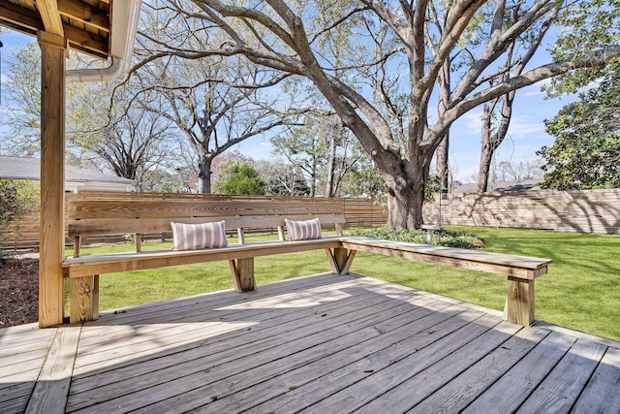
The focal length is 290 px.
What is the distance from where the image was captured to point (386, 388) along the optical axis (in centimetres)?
150

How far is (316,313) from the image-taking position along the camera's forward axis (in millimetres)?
2562

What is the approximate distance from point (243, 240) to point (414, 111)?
4.77 metres

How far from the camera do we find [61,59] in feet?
7.80

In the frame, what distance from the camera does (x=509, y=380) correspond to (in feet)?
5.17

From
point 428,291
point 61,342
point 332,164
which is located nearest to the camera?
point 61,342

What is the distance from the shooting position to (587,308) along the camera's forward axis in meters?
2.90

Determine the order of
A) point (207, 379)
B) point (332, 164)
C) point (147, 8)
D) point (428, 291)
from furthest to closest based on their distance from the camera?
1. point (332, 164)
2. point (147, 8)
3. point (428, 291)
4. point (207, 379)

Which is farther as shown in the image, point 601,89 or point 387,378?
point 601,89

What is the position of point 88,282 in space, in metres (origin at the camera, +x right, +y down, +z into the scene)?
(-1.77, 0.61, 2.36)

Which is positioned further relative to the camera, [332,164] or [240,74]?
[332,164]

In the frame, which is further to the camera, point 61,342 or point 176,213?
point 176,213

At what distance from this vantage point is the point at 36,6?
7.25 ft

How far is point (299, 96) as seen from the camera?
38.7 feet

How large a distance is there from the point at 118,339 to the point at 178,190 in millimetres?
19054

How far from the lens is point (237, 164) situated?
15.7 metres

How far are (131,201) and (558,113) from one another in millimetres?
12234

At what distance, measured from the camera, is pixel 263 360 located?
5.86ft

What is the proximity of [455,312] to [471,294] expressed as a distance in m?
1.01

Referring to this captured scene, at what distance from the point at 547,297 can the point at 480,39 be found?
33.3ft

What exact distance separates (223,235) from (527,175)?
1383 inches

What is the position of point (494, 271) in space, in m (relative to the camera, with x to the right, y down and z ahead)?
(1.50, 0.53, 2.39)

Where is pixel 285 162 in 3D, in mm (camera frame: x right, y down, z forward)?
(-1401, -2527, 16688)
